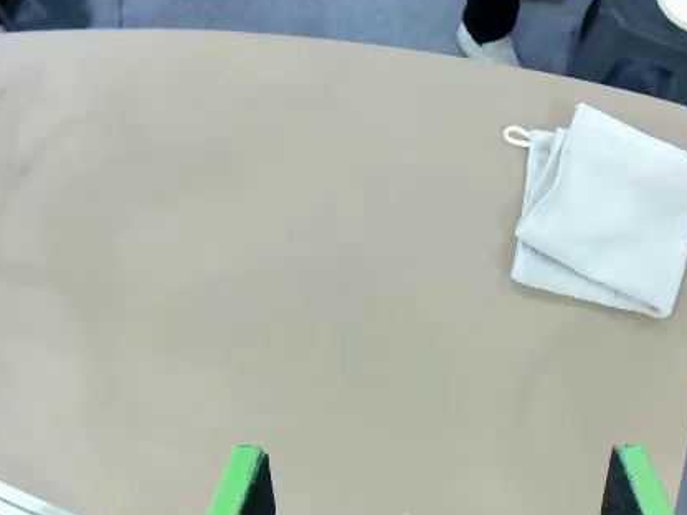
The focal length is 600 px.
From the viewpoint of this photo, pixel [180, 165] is 67.0 cm away.
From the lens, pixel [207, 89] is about 68.7 cm away.
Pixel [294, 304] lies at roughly 61.3 cm from the camera.
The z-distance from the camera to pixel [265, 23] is 174.4 cm.
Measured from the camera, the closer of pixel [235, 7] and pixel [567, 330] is pixel [567, 330].
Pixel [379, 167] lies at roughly 63.1 cm from the camera.
